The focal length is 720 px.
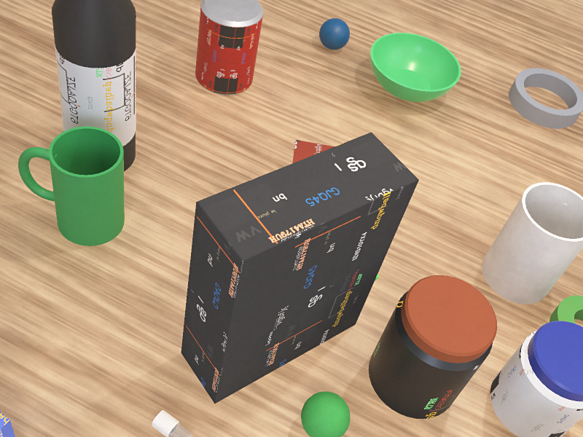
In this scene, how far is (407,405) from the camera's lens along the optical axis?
63.8 cm

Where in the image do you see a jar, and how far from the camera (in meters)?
(432, 346), 0.574 meters

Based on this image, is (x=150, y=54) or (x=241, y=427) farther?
(x=150, y=54)

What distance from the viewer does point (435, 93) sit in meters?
0.916

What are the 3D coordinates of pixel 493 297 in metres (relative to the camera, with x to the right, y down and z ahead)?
(0.216, 0.085, 0.766)

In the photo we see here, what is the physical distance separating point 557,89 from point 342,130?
1.136 feet

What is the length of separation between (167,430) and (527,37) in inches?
32.80

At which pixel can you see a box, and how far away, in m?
(288, 260), 0.517 m

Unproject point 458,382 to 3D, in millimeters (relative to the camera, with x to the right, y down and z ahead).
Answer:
(141, 139, 604)

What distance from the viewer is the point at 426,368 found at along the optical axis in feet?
1.931

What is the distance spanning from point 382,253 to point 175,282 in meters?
0.217

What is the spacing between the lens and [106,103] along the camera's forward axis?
0.706 m

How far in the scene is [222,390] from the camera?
0.622 metres

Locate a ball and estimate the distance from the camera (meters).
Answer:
(325,415), 0.601 meters

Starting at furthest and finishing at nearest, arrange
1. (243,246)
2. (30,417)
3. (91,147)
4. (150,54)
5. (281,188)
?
(150,54)
(91,147)
(30,417)
(281,188)
(243,246)

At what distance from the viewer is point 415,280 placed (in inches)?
30.05

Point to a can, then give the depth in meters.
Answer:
(228, 44), 0.841 meters

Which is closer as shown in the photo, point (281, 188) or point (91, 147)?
point (281, 188)

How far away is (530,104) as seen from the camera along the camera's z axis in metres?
0.961

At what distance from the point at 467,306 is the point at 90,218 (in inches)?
14.20

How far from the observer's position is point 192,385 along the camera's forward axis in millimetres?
642
